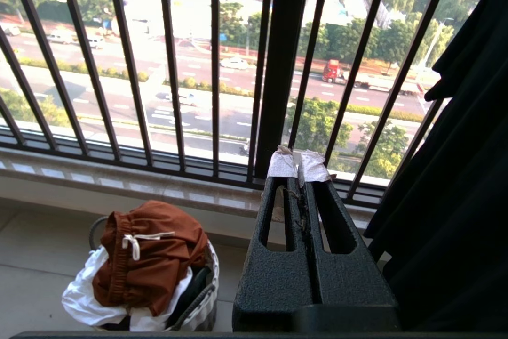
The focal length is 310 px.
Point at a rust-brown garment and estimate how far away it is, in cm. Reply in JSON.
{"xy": [134, 283], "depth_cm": 76.2}
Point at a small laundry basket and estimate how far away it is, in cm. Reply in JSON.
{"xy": [199, 316], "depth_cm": 80.5}
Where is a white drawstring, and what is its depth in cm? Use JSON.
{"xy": [130, 238], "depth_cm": 79.2}
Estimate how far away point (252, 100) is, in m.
1.008
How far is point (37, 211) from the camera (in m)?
1.385
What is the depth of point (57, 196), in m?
1.283
